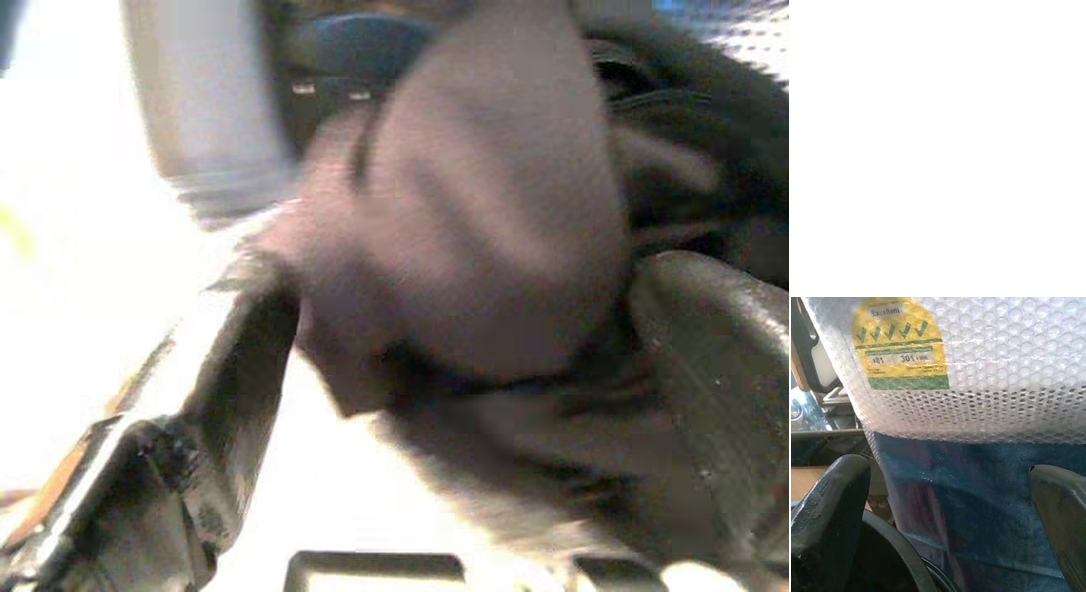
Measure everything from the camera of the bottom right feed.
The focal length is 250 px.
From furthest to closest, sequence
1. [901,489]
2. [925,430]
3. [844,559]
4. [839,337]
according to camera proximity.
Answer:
[901,489]
[925,430]
[839,337]
[844,559]

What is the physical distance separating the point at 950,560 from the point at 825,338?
1.175ft

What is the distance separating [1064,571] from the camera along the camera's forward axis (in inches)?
3.07

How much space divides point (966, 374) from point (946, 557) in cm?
30.9

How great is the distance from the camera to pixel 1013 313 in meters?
0.169

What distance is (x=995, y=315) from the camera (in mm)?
172

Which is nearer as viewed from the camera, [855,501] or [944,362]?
[855,501]

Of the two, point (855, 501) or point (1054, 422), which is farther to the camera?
point (1054, 422)

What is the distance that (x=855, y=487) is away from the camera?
7.8cm

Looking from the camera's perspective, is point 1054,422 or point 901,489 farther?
point 901,489

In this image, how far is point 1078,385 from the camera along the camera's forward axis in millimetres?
196

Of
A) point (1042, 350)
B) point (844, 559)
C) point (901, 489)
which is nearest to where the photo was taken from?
point (844, 559)

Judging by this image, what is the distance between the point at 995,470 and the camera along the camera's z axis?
28.2cm

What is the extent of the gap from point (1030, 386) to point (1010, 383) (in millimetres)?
16

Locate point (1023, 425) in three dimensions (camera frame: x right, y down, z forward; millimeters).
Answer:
(79, -18, 234)

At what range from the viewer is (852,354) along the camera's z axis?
0.223 metres

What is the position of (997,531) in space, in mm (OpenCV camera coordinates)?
(77, 115, 333)

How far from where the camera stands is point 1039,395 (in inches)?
8.21

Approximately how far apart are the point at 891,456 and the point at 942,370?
15.9 centimetres

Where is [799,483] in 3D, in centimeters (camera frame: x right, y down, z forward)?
(-32.8, 9.1, 57.3)

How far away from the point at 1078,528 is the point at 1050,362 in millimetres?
150

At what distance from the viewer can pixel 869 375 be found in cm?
23.5

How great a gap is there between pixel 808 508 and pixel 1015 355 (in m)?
0.176
